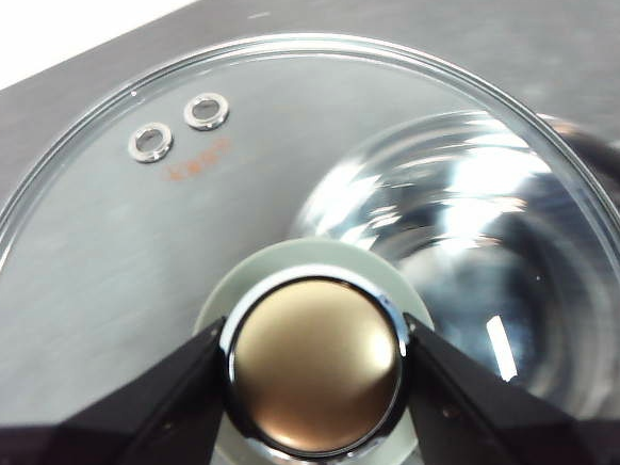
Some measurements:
Check the photo: how much farther is the surface at 438,80 than the surface at 295,430? Give it in cm.
10.3 centimetres

Which is nearer to the camera, would you say: the surface at 336,459 or the surface at 2,406?
The surface at 336,459

Determine the distance from the surface at 240,439 to the surface at 295,430. Give it in cm.
1.9 centimetres

Where along the depth axis is the surface at 91,83, counting from the camera? Give it in cm.
53.8 centimetres

Compared with the surface at 240,439, is the surface at 524,122 closer to the camera? True or false?
False

